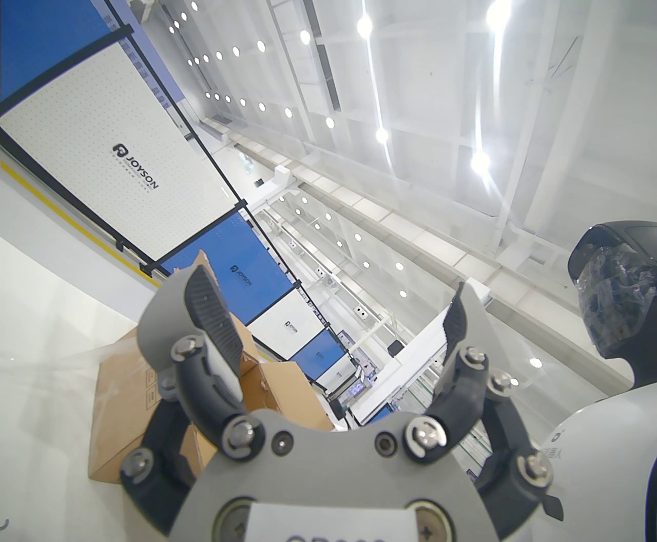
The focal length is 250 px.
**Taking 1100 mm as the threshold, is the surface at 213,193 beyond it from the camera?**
Yes

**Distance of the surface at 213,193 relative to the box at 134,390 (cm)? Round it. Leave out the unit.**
236

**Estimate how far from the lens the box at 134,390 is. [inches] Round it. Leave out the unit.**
13

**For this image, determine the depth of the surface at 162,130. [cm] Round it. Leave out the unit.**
184

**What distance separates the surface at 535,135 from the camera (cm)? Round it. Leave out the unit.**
424

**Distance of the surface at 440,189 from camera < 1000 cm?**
Yes

